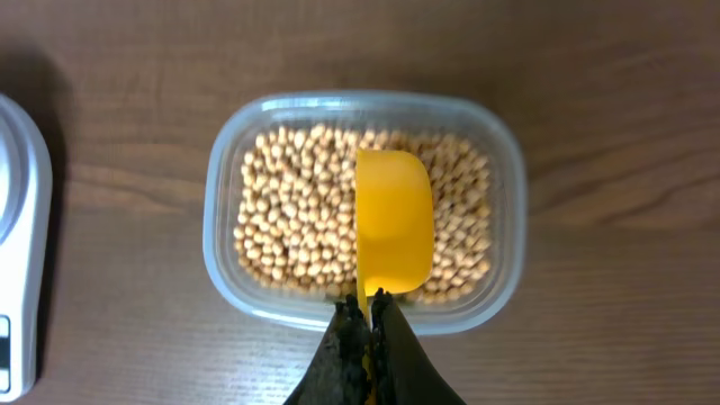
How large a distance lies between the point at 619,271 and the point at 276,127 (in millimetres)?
237

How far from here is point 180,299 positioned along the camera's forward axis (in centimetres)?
26.1

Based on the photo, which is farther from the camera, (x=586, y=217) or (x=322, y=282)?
(x=586, y=217)

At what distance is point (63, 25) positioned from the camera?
0.936 feet

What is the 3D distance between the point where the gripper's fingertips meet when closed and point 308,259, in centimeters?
10.5

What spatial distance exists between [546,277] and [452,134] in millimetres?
122

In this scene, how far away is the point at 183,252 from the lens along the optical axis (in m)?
0.263

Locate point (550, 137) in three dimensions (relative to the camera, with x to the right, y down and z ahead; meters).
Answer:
(0.133, -0.043, 0.249)

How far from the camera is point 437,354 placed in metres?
0.244

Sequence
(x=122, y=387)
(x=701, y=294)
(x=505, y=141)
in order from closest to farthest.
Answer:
(x=505, y=141), (x=701, y=294), (x=122, y=387)

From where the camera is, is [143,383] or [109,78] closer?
[143,383]

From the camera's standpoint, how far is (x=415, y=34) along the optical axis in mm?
263

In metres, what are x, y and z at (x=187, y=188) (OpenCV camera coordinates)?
(-0.124, -0.009, 0.267)

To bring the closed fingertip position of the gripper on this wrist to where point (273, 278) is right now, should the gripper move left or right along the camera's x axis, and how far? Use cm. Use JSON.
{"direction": "left", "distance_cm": 4.4}

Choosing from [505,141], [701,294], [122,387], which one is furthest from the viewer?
[122,387]

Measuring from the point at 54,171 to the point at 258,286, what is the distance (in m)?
0.209

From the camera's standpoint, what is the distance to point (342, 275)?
197 mm

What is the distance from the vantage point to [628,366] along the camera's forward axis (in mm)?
234

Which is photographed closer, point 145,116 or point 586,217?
point 586,217

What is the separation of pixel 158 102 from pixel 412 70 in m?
0.191

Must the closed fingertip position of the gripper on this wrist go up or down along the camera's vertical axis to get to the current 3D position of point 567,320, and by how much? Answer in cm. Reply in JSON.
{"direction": "down", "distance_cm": 4.4}

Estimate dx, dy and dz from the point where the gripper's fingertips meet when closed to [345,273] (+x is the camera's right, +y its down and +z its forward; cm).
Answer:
(-0.6, 0.5, 10.3)

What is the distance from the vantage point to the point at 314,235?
198 mm

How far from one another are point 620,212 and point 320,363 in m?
0.253

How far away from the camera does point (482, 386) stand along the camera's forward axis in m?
0.240

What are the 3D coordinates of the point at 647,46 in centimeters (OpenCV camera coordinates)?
(20.1, -10.6, 24.9)

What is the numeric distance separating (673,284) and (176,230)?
341mm
